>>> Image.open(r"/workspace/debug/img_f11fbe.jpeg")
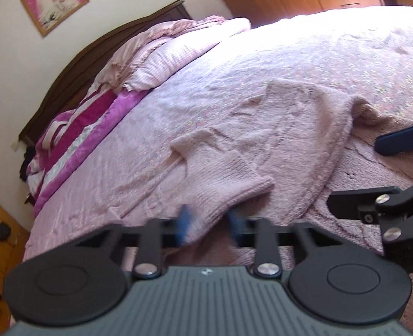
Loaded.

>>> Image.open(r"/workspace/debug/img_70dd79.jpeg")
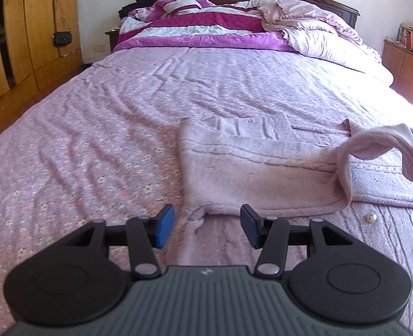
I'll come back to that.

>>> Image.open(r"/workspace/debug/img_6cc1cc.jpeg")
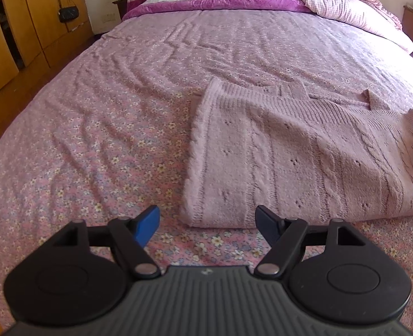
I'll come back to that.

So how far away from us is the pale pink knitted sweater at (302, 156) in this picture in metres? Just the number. 0.224
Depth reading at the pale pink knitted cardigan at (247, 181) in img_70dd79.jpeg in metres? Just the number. 0.235
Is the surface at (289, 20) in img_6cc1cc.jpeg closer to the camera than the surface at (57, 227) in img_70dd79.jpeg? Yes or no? No
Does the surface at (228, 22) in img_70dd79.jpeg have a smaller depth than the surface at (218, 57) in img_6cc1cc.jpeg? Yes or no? No
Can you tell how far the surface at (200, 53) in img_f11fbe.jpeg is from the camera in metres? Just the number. 1.100
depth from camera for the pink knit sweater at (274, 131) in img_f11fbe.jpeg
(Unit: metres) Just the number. 0.213
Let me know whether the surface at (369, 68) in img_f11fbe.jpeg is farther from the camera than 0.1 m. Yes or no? Yes
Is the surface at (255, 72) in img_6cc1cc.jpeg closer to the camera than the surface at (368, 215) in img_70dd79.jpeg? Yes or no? No
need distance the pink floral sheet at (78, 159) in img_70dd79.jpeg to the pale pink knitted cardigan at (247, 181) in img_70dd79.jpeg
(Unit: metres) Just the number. 0.251
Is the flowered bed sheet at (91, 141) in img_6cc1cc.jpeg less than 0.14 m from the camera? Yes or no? No
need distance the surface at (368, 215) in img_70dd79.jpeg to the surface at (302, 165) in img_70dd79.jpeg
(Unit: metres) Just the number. 0.115
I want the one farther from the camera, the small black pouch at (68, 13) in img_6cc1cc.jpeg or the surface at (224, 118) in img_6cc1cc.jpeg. small black pouch at (68, 13) in img_6cc1cc.jpeg
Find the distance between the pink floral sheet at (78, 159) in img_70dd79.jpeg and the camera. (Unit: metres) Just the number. 0.281
